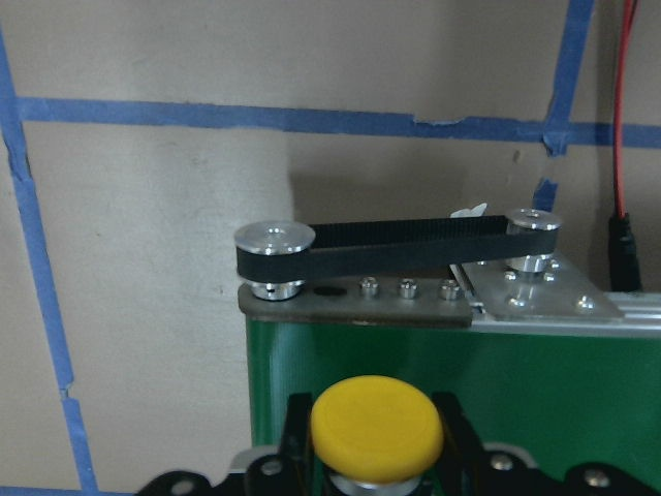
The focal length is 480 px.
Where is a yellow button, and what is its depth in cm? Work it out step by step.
Position in the image: (377, 431)
Edge pixels: (311, 429), (441, 429)
Span in the image = 441 - 311 = 130 px
Actual span ≈ 3.7 cm
Depth = focal length * actual span / span in the image = 480 * 3.7 / 130 = 13.7 cm
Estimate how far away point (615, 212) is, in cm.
22.2
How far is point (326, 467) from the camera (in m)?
0.133
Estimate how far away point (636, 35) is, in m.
0.194
